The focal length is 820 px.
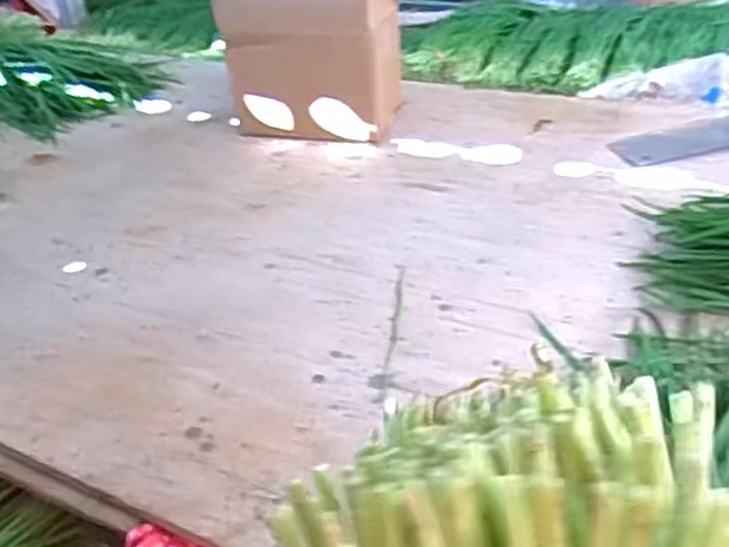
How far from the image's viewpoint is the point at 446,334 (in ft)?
2.52

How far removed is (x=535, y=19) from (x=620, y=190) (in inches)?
42.19

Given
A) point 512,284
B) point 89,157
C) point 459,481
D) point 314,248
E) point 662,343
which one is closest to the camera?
point 459,481

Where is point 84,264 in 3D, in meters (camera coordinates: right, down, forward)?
(-0.326, -0.011, 0.947)

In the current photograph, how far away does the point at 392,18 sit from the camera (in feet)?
3.71

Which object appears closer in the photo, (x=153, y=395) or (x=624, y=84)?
(x=153, y=395)

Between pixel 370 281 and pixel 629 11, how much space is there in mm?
1250

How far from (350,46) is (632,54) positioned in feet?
2.87

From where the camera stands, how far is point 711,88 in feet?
4.87

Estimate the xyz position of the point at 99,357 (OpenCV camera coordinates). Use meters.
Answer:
(-0.252, 0.080, 0.777)

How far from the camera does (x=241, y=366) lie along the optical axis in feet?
2.48

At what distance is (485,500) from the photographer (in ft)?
0.60

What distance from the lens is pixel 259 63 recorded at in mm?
1139

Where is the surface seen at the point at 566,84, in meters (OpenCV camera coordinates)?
(0.411, -0.386, 1.688)

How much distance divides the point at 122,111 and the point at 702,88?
1.02 m

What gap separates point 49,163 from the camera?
1213 millimetres

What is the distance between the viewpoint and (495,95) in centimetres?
128.1

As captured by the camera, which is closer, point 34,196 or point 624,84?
point 34,196

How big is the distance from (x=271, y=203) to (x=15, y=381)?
0.39m

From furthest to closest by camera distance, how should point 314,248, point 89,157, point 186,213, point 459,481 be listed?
1. point 89,157
2. point 186,213
3. point 314,248
4. point 459,481

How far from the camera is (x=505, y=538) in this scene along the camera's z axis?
0.18 metres

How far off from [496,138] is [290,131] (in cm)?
29.5

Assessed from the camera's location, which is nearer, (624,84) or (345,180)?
(345,180)
